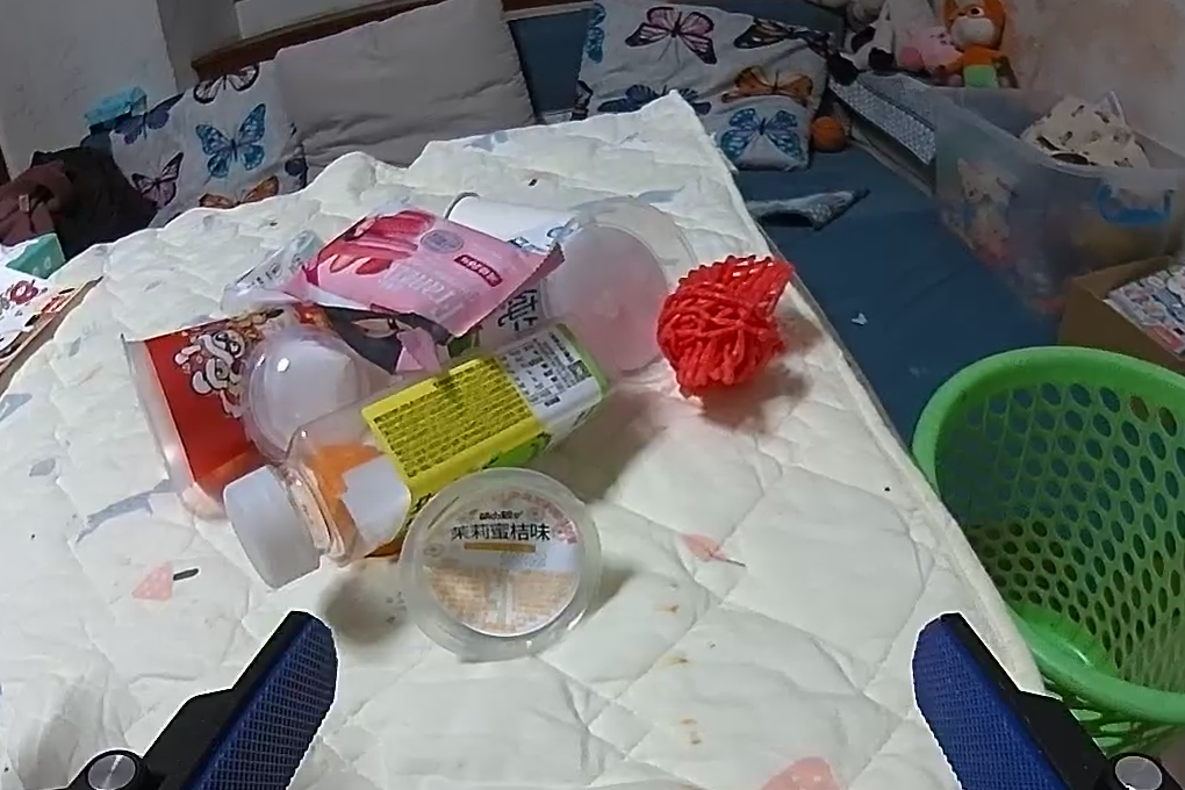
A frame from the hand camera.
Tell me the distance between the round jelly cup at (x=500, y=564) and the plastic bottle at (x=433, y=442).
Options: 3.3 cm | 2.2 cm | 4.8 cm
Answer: 4.8 cm
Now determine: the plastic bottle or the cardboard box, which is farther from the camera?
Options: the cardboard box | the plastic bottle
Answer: the cardboard box
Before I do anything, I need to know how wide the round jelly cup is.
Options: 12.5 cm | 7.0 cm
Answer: 7.0 cm
